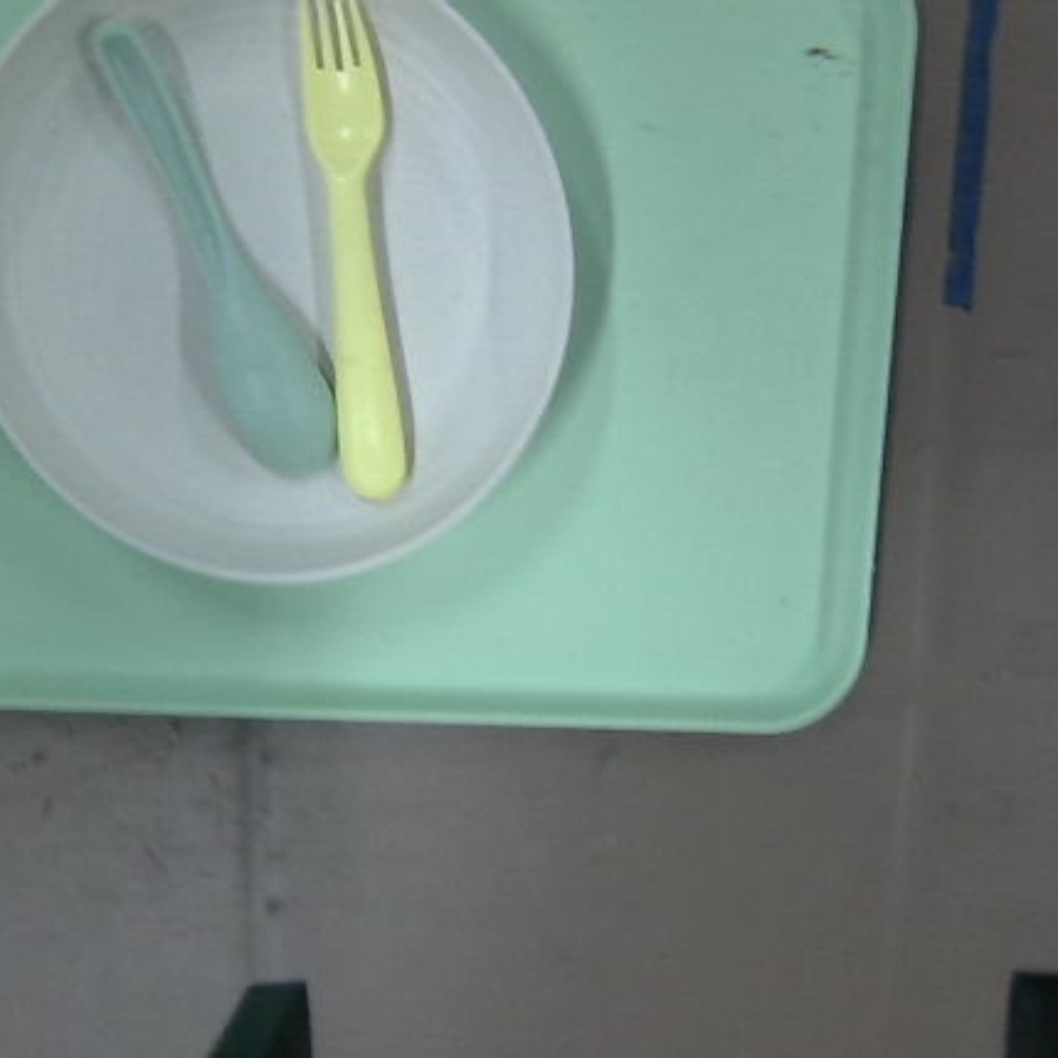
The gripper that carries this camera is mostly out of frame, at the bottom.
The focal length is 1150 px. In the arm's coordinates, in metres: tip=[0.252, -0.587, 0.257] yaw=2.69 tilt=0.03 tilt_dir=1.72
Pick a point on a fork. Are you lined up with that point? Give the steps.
Fork: pixel (346, 109)
Going straight down, the gripper lands at: (593, 663)
Offset right in the image ≈ -0.076 m
Offset up in the image ≈ 0.186 m
Image right, in the arm's axes = (cos(yaw), sin(yaw)) = (cos(2.69), sin(2.69)) = (-0.900, 0.436)
Image up, in the arm's axes = (-sin(yaw), cos(yaw)) = (-0.436, -0.900)
Move = offset right × image right + offset up × image up = -0.076 × (-0.900, 0.436) + 0.186 × (-0.436, -0.900) = (-0.013, -0.201) m
New position = tip + move = (0.252, -0.587) + (-0.013, -0.201) = (0.239, -0.788) m
Length of the move = √((-0.013)² + (-0.201)²) = 0.201 m
Lined up (within 0.02 m)? 0.201 ≥ 0.02, so no
